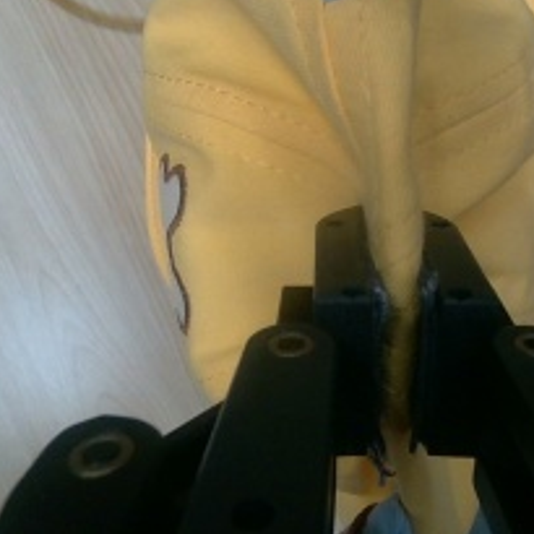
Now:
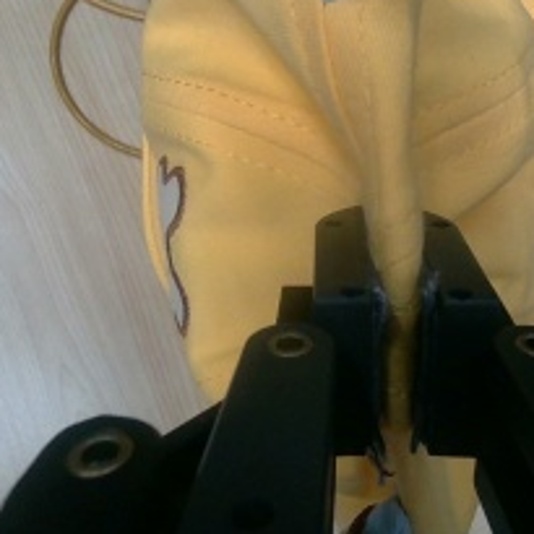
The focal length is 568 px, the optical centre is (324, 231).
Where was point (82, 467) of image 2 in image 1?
on the gripper
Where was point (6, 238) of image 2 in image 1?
out of view
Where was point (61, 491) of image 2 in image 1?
on the gripper
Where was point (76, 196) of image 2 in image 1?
[41, 76]
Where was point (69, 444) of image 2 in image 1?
on the gripper
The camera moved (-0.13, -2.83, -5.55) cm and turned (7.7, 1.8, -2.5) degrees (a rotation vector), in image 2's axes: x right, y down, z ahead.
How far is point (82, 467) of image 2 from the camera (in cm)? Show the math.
Same point in image 1: it moves with the camera, so can't triangulate
Depth by eye ≈ 5.7 cm
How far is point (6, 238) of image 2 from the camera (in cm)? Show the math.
Same point in image 1: out of view, so can't triangulate
Depth by eye ≈ 36.4 cm
